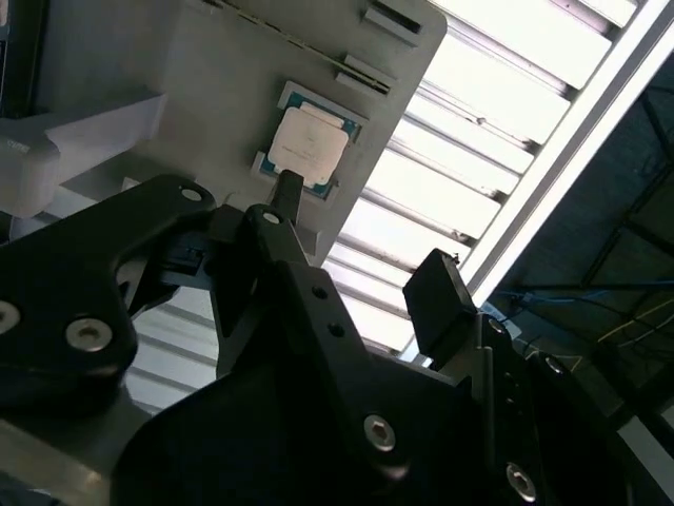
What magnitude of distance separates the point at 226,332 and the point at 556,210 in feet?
4.153

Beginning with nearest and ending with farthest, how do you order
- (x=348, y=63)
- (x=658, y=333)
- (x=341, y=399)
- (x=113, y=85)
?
(x=341, y=399) < (x=348, y=63) < (x=113, y=85) < (x=658, y=333)

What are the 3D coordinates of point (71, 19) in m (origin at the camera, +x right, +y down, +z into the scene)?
(-0.156, -0.137, 0.244)

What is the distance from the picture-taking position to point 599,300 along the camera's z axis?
1.292 meters

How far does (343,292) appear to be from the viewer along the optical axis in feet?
1.111

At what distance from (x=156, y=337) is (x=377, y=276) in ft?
0.646

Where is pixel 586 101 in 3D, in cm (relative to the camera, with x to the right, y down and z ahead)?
(16.5, -9.8, 27.2)

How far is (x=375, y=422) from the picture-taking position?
6.3 centimetres

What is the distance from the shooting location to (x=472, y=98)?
0.894 ft

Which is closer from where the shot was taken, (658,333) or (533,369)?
(533,369)

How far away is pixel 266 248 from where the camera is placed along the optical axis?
9.8cm

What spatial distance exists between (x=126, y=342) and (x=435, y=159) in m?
0.262

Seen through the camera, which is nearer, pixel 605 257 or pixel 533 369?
pixel 533 369

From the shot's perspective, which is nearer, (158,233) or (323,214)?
(158,233)

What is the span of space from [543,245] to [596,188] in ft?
0.678

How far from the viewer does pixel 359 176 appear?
288 mm

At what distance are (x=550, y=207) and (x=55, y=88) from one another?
1.133 feet

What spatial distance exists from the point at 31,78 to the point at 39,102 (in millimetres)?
16

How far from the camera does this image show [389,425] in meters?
0.064

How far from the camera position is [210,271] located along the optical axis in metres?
0.106

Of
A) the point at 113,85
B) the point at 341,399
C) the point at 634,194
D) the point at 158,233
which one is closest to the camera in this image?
the point at 341,399

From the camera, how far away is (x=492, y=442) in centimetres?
7.1

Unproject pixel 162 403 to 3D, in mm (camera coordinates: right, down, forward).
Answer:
(-163, 143, 390)
